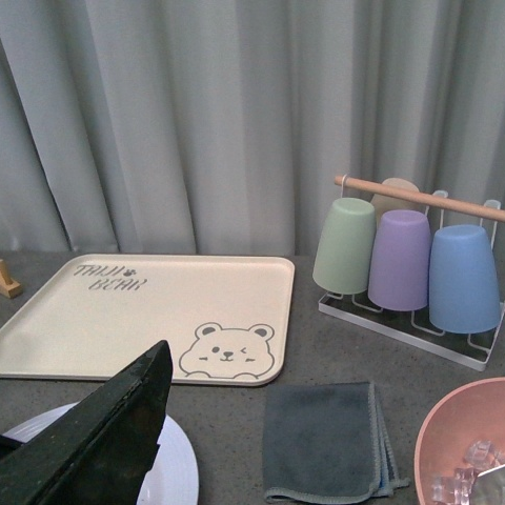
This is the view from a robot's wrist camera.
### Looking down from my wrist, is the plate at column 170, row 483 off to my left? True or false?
true

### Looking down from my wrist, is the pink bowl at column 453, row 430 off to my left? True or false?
false

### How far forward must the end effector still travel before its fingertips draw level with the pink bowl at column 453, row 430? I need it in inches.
6.1 inches

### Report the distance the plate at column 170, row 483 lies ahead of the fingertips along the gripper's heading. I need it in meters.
0.135 meters

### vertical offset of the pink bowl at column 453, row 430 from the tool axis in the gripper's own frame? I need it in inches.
9.2 inches down

